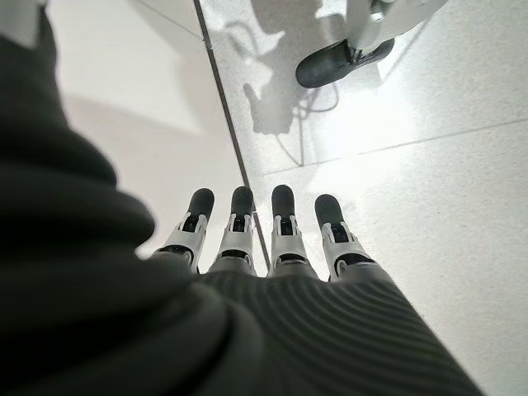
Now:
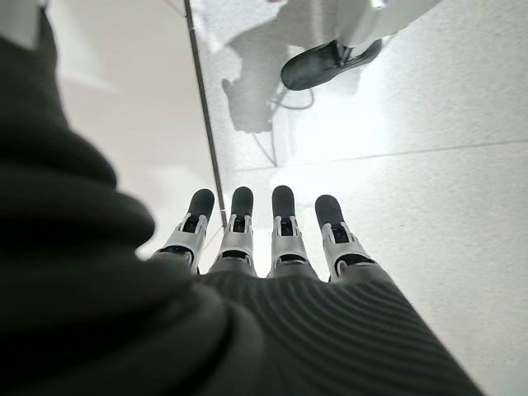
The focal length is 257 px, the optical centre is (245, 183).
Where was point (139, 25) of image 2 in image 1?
[167, 54]
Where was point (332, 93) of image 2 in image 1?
[350, 89]
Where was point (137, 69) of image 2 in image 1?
[169, 92]
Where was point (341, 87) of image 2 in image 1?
[357, 81]
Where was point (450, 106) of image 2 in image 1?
[474, 85]
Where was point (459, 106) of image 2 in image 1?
[484, 84]
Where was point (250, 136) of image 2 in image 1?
[273, 139]
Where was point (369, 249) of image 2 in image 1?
[406, 240]
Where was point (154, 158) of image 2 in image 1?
[189, 167]
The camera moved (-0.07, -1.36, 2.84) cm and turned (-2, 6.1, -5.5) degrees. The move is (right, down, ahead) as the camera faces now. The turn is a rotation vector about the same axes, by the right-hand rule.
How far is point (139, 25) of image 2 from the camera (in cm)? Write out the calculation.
Same point in image 1: (167, 54)
Lens distortion: too large to triangulate
Depth ≈ 32.7 cm
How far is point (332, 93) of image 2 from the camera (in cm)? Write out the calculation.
Same point in image 1: (350, 89)
Lens distortion: small
Corrected for the turn = (350, 89) rotated by (2, -6.1, 5.5) degrees = (329, 92)
Parallax in x = 329 − 332 = -3 px, too small to triangulate
Depth ≈ 51.8 cm
